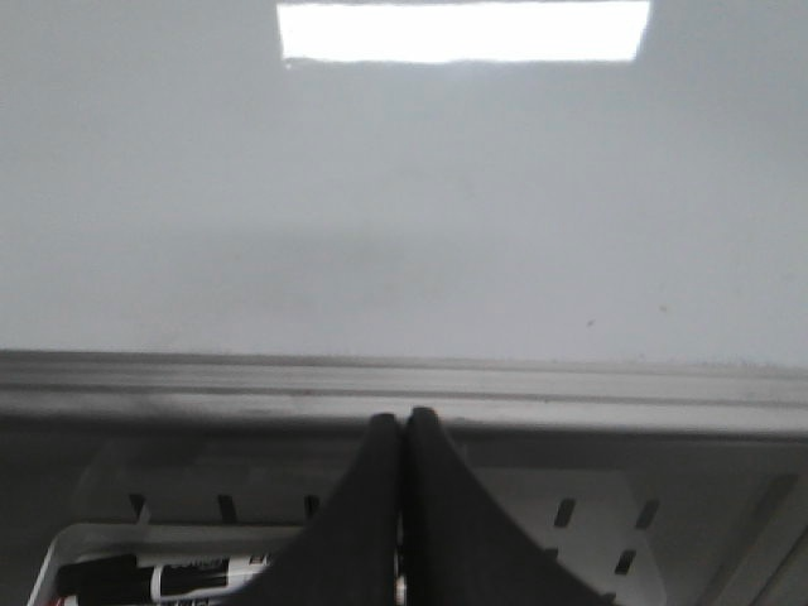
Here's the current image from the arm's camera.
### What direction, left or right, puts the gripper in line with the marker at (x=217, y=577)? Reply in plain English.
To line up with the marker at (x=217, y=577), the gripper must shift left.

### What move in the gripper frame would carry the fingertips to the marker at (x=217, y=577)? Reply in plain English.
In the end effector's own frame, reaching the marker at (x=217, y=577) takes a move of 8.7 cm left, 15.5 cm down and 12.6 cm forward.

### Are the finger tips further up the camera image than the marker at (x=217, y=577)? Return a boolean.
True.

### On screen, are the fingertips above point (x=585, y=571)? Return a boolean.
True.

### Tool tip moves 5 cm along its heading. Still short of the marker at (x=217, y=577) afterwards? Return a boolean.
True

